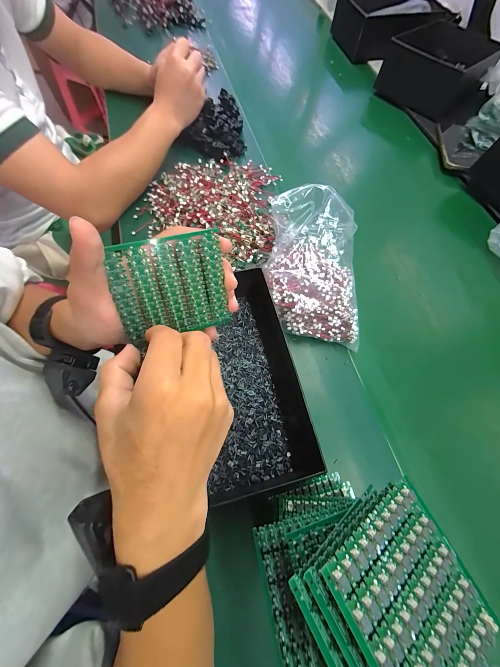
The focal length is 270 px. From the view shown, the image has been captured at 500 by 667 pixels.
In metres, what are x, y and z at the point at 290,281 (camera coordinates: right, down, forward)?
(0.056, -0.072, 0.368)

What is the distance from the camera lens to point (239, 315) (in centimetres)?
35.3

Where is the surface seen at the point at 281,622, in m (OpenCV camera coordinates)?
(0.022, 0.203, 0.186)

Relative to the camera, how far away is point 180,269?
0.678 ft

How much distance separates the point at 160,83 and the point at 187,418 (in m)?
0.563

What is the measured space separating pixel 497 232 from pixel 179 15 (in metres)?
0.992

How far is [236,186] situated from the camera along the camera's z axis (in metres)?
0.457

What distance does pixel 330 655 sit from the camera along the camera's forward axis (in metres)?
0.136

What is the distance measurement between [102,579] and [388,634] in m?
0.157

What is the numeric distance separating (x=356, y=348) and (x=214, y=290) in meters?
0.235

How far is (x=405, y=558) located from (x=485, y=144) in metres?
0.846

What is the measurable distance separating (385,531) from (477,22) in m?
1.173

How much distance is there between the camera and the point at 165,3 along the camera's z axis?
74.2 cm

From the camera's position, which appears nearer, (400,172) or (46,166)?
(46,166)

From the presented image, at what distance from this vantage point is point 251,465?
0.283m

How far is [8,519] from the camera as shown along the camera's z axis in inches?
8.30

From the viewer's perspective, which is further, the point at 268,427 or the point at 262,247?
the point at 262,247

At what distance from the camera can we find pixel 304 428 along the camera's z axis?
298 mm

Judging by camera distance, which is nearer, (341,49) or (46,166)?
(46,166)

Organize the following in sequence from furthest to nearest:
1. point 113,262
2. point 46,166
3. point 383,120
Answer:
point 383,120 > point 46,166 > point 113,262

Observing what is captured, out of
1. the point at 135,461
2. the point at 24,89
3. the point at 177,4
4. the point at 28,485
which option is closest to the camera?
the point at 135,461

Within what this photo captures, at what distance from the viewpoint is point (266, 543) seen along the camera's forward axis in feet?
0.666

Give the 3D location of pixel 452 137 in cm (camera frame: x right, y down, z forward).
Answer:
(48.9, -47.2, 64.0)
